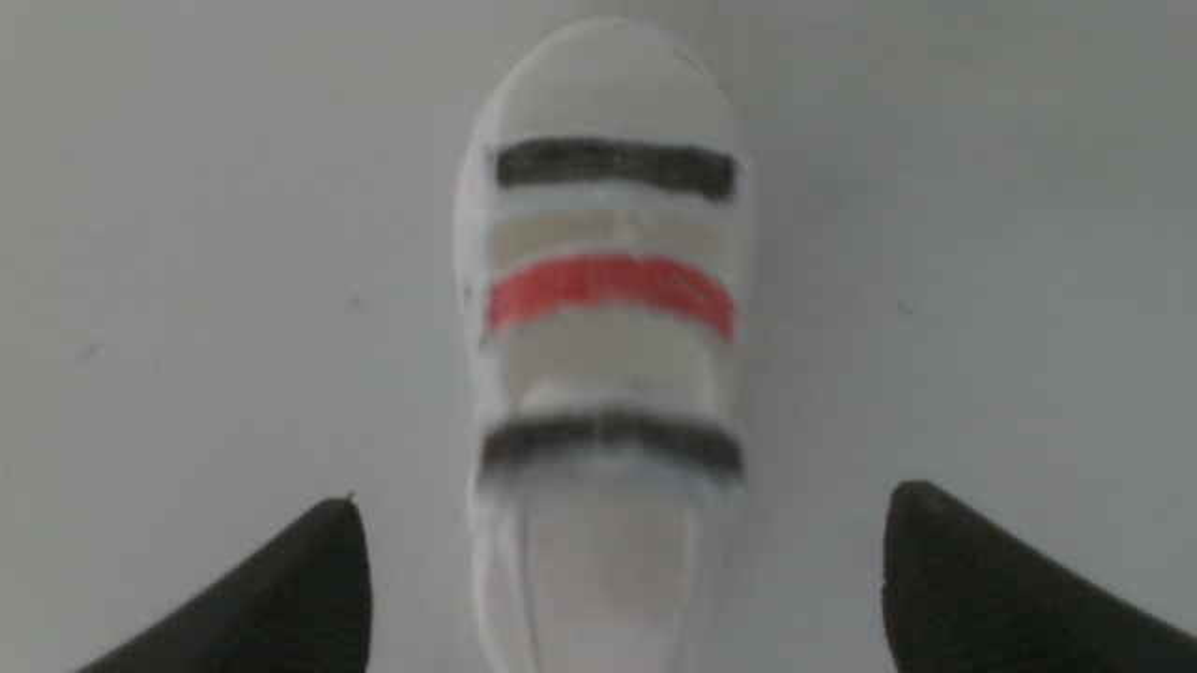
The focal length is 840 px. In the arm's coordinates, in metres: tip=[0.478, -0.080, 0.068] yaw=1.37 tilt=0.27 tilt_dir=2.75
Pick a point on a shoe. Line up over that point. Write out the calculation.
Shoe: at (603, 320)
Where the gripper would land: (618, 480)
Gap right in the image ≈ -0.002 m
Gap up in the image ≈ 0.028 m
Image right, in the arm's axes = (cos(yaw), sin(yaw)) = (cos(1.37), sin(1.37)) = (0.199, 0.980)
Image up, in the arm's axes = (-sin(yaw), cos(yaw)) = (-0.980, 0.199)
Move = gap right × image right + gap up × image up = -0.002 × (0.199, 0.980) + 0.028 × (-0.980, 0.199) = (-0.028, 0.004) m
Goal = tip + move = (0.478, -0.080) + (-0.028, 0.004) = (0.450, -0.076) m
Distance to move = √((-0.028)² + 0.004²) = 0.028 m
Lined up already (within 0.02 m)? 0.028 ≥ 0.02, so no
